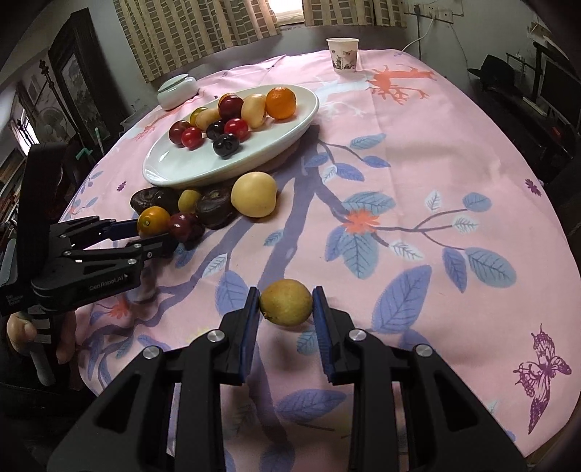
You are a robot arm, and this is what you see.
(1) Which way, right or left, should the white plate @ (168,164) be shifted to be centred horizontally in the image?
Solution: right
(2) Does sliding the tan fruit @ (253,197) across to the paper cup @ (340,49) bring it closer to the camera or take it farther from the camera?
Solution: farther
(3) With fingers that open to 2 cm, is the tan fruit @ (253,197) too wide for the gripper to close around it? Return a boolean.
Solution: True
